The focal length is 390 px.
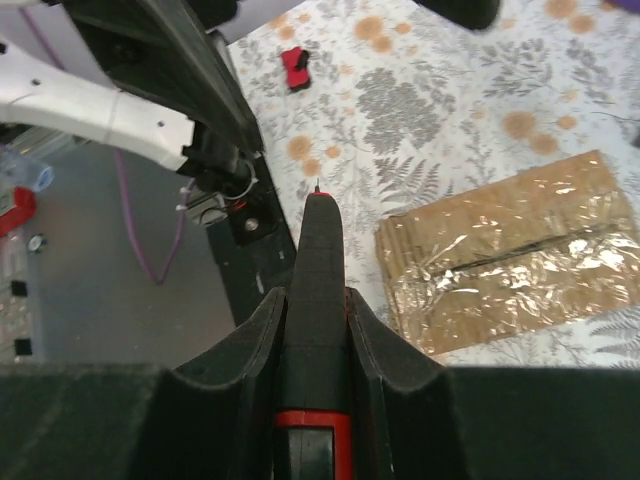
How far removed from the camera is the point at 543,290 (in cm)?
26.1

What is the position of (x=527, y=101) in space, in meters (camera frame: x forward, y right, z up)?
(0.508, 0.270, 0.187)

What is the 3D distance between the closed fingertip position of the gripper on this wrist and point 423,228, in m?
0.165

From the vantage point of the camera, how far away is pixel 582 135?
18.81 inches

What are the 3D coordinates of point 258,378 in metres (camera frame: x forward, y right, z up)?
(0.074, -0.012, -0.025)

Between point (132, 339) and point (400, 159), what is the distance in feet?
1.600

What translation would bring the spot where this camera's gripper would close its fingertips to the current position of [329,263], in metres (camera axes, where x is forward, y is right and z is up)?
(-0.019, 0.004, 0.013)

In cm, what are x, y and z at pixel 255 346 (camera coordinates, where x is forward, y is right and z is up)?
(8.9, -1.5, -2.3)

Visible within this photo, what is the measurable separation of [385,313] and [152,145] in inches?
13.56

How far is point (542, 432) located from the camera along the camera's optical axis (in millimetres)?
30

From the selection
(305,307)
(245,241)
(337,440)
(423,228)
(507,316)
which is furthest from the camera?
(245,241)

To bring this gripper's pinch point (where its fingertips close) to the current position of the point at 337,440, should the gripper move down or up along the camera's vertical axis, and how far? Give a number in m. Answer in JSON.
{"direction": "down", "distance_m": 0.023}

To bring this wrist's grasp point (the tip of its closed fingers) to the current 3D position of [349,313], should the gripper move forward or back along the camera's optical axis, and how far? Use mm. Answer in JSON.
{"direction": "back", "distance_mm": 34}

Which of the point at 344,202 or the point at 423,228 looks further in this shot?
the point at 344,202

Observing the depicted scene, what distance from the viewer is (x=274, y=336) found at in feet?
0.320

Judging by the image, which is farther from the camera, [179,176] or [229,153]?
[179,176]

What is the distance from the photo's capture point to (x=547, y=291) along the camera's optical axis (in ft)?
0.852

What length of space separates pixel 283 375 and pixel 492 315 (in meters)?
0.214

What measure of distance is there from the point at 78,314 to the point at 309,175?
1.493ft

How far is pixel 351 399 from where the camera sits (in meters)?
0.092

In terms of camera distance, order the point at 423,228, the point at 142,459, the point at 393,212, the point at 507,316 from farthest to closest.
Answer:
1. the point at 393,212
2. the point at 423,228
3. the point at 507,316
4. the point at 142,459

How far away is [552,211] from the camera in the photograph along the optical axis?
0.268 m

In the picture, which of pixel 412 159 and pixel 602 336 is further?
pixel 412 159

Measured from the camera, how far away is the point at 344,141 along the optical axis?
1.889 ft

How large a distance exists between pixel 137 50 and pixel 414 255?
0.215 metres

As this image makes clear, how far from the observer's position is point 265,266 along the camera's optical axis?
1.861ft

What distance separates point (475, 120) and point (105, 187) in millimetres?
626
